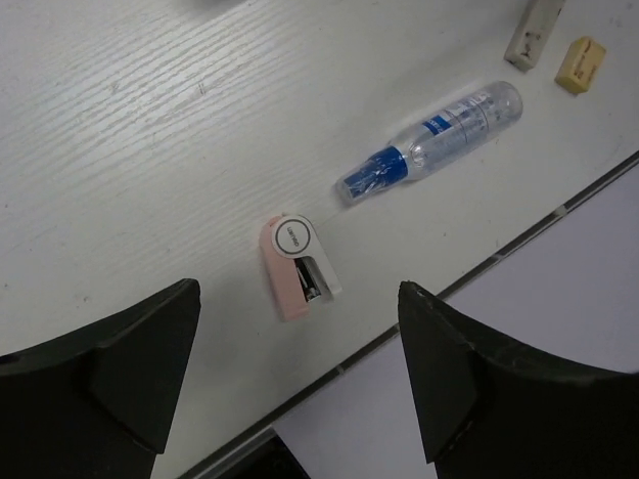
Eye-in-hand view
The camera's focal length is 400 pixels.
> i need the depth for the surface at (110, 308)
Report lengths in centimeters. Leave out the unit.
24.0
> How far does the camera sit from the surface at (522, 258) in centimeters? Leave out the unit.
31.6
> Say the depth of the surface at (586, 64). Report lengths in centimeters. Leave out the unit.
29.5
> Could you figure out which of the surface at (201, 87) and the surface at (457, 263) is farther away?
surface at (457, 263)
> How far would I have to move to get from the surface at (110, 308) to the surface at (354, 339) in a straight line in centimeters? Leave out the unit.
16.2
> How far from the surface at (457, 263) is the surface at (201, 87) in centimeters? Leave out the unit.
21.4
